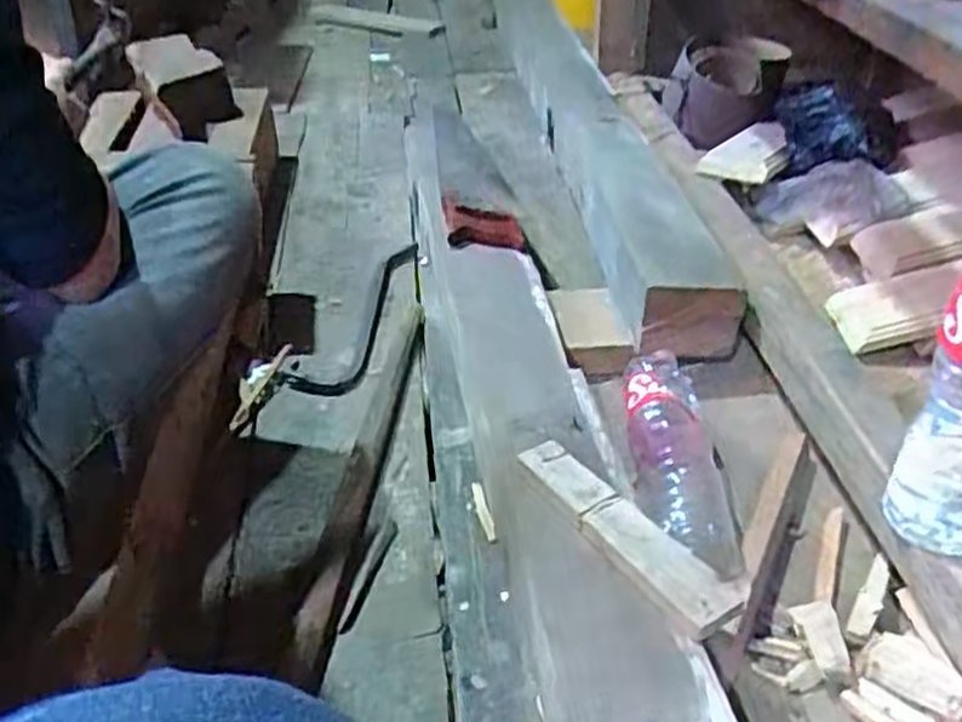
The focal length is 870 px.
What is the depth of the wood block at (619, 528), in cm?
72.1
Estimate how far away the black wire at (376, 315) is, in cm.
116.5
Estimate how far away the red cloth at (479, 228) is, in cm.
116.4
